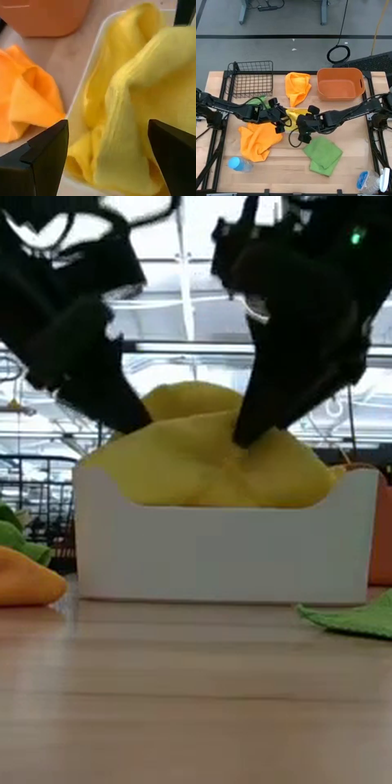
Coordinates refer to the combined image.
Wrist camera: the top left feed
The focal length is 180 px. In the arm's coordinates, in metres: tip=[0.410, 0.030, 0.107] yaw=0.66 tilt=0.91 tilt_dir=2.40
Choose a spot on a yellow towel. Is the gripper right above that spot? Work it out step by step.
Yellow towel: pixel (156, 109)
Where the gripper would land: (108, 130)
Offset right in the picture: about 0.031 m
Offset up in the picture: about 0.012 m
Picture right, in the arm's axes = (cos(yaw), sin(yaw)) = (cos(0.66), sin(0.66)) = (0.790, 0.613)
Picture up, in the arm's axes = (-sin(yaw), cos(yaw)) = (-0.613, 0.790)
Move = offset right * picture right + offset up * picture up = 0.031 * (0.790, 0.613) + 0.012 * (-0.613, 0.790) = (0.017, 0.028) m
New position = tip + move = (0.410, 0.030) + (0.017, 0.028) = (0.427, 0.058) m
Distance to move = sqrt(0.017^2 + 0.028^2) = 0.033 m
Lined up (within 0.02 m)? 0.033 >= 0.02, so no
